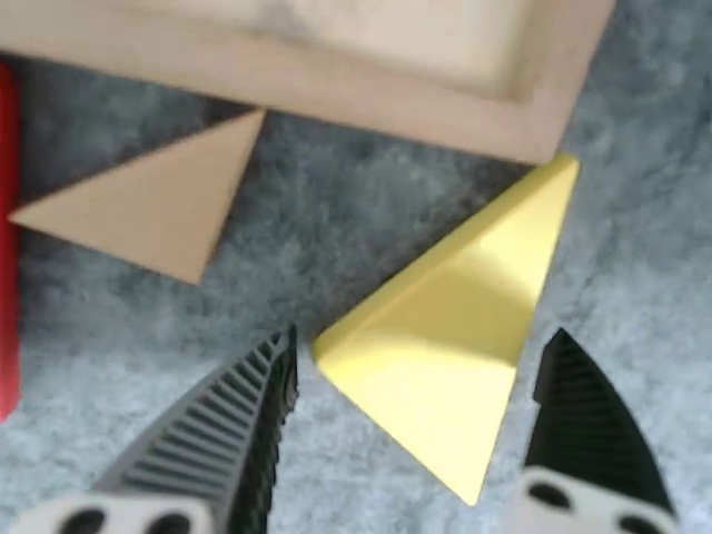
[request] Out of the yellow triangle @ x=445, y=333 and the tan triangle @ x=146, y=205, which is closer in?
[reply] the tan triangle
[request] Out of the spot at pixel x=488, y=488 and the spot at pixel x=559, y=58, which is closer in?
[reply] the spot at pixel x=559, y=58
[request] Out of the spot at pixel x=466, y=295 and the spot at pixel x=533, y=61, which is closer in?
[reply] the spot at pixel x=533, y=61
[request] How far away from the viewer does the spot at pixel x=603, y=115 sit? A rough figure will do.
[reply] 4 inches
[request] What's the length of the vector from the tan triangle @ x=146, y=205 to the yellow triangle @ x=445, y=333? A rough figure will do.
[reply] 3 inches
